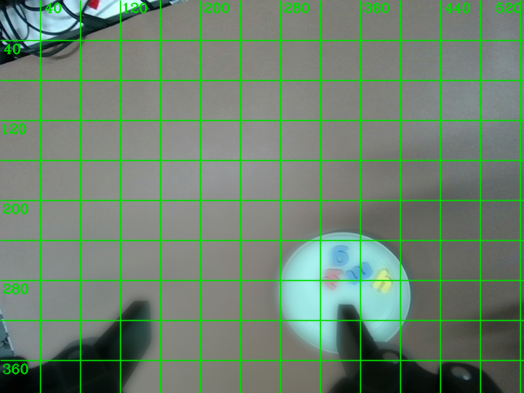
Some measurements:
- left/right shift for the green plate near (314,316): 0.093 metres right.
